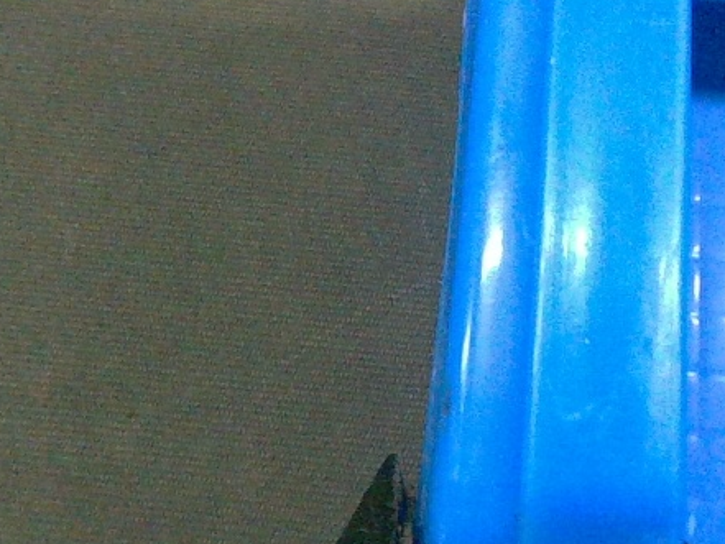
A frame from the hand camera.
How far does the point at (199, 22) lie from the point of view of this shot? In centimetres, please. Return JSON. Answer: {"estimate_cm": 27.8}
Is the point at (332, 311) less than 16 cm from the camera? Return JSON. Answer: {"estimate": false}
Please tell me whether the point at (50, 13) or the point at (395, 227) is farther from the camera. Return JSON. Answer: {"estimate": "point at (50, 13)"}
